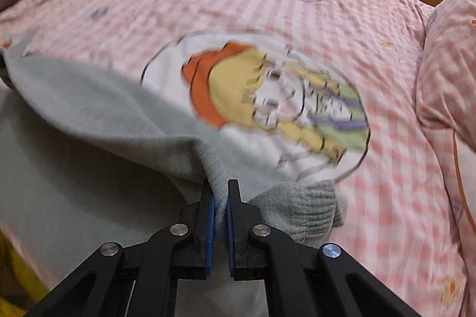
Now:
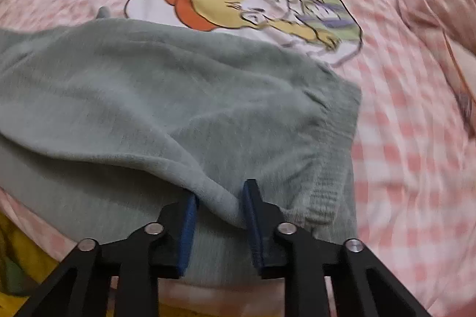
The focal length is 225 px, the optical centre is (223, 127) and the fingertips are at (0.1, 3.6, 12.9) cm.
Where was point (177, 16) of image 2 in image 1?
[192, 100]
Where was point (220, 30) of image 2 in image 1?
[229, 130]
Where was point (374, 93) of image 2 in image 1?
[362, 213]
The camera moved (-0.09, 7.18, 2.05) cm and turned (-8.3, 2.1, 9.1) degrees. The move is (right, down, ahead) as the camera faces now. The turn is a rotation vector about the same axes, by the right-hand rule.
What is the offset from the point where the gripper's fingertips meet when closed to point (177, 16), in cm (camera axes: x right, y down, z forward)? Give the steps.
In image 1: (192, 100)
Lens distortion: too large to triangulate
Depth by eye: about 24.1 cm
Right of the camera: about -5.5 cm
Down from the camera: about -13.3 cm
From the fingertips = (right, down, depth) - fingertips = (-5.5, -13.3, 24.1) - (0.1, 3.6, 12.9) = (-5.6, -16.9, 11.2) cm
Would closing now pinch that exact spot? no
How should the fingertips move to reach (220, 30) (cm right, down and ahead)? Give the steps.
In image 1: (229, 130)
Lens distortion: too large to triangulate
Depth by eye: about 22.6 cm
Right of the camera: about -0.3 cm
Down from the camera: about -10.4 cm
From the fingertips = (right, down, depth) - fingertips = (-0.3, -10.4, 22.6) - (0.1, 3.6, 12.9) = (-0.4, -14.0, 9.7) cm
Would closing now pinch that exact spot? no
